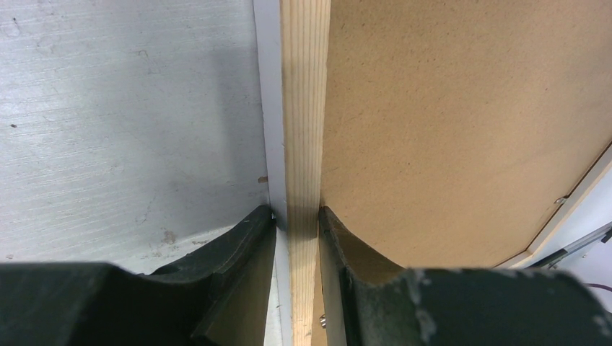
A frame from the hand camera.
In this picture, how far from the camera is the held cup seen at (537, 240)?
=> The camera can't see the held cup from here.
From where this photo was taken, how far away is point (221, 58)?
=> 9.7 cm
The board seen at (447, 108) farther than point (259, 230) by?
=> 4.3 cm
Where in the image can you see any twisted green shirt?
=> I can't see the twisted green shirt here.
